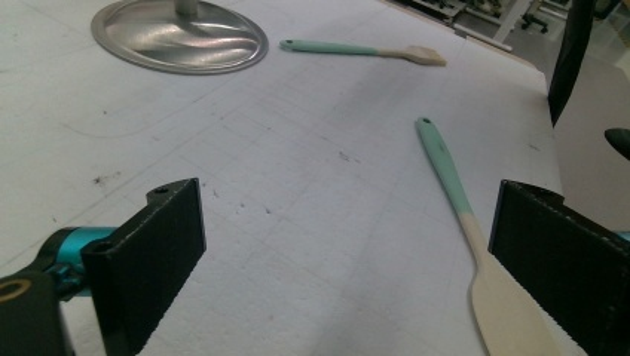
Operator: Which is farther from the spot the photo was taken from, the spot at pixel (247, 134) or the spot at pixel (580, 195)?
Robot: The spot at pixel (580, 195).
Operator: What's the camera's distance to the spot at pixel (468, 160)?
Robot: About 26.3 centimetres.
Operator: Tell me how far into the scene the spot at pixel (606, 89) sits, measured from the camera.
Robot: About 254.8 centimetres.
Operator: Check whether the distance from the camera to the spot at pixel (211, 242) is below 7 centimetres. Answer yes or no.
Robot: No.
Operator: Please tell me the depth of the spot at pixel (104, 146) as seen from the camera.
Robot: About 18.5 centimetres.
